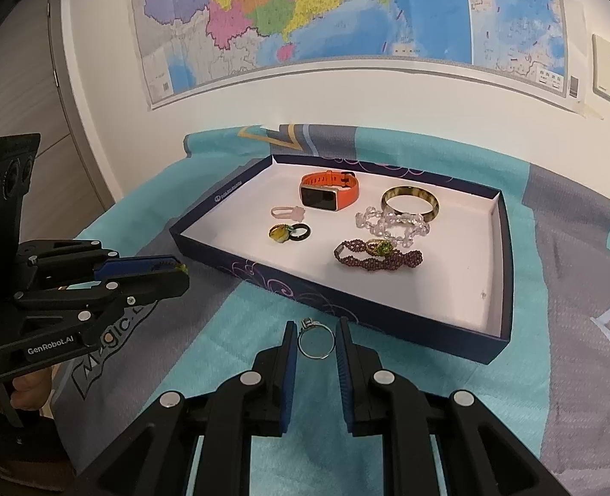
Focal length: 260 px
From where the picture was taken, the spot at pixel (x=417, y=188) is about 26.9 cm away.
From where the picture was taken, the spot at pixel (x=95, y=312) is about 9.4 cm away.
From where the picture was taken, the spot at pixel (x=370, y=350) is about 9.5 cm away.
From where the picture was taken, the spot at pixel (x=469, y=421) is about 5.0 cm away.
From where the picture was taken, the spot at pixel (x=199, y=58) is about 41.5 cm away.
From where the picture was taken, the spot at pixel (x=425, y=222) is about 22.7 cm away.
